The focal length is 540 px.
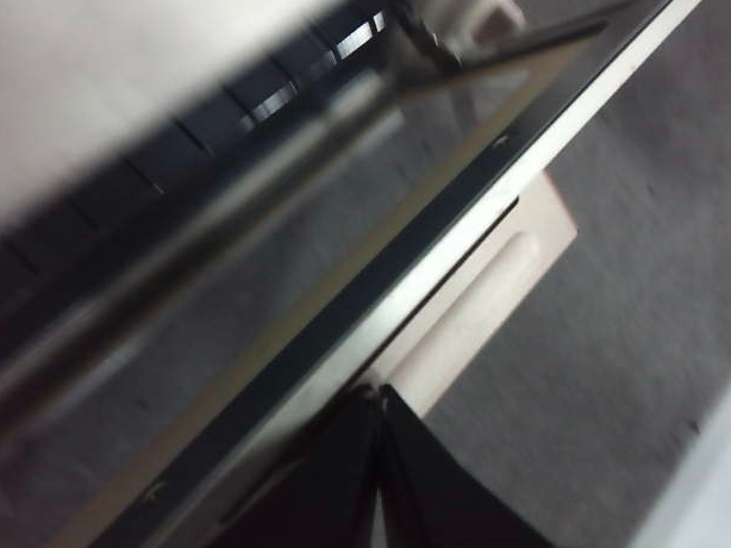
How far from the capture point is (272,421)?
0.101 meters

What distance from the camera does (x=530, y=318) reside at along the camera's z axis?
330 millimetres

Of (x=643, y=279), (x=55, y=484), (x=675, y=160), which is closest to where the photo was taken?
(x=55, y=484)

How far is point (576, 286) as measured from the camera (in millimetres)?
342

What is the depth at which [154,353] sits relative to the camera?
0.276 m

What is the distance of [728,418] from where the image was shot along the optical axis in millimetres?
350

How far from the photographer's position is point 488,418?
0.312 m

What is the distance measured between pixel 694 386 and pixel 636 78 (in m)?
0.218

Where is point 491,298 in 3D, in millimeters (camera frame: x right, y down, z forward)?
(36, 7, 156)

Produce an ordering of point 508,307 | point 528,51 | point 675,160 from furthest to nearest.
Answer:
point 675,160, point 528,51, point 508,307

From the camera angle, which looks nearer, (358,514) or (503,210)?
(358,514)

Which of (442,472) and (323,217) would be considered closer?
(442,472)

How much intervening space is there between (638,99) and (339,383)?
1.212ft

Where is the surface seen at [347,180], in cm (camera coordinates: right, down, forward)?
(-1.0, -5.3, 30.7)

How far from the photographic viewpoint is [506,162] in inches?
4.60

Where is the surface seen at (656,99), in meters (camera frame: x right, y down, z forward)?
(0.209, -0.125, 0.386)

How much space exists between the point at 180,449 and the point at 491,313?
0.091m

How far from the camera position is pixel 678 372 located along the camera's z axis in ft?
1.142

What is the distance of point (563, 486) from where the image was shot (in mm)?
316

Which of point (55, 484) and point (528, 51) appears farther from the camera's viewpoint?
point (55, 484)

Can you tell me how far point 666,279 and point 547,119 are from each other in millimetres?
291

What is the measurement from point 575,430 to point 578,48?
240 millimetres

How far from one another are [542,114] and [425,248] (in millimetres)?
44
